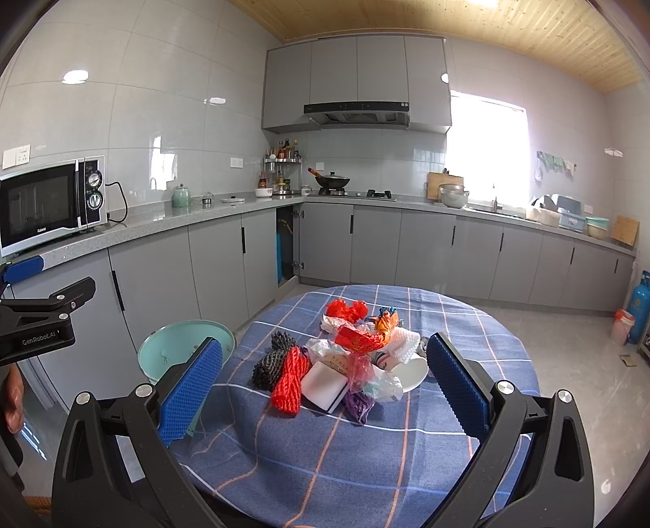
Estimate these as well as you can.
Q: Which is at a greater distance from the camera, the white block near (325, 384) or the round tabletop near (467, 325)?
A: The round tabletop.
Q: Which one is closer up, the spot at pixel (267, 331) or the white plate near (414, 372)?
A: The white plate near (414, 372).
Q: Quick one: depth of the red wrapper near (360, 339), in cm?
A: 29.3 cm.
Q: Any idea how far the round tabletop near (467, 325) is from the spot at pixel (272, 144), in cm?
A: 263.2 cm.
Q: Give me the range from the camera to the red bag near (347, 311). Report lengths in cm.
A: 52.2 cm.
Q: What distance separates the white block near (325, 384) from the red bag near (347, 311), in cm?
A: 22.7 cm.
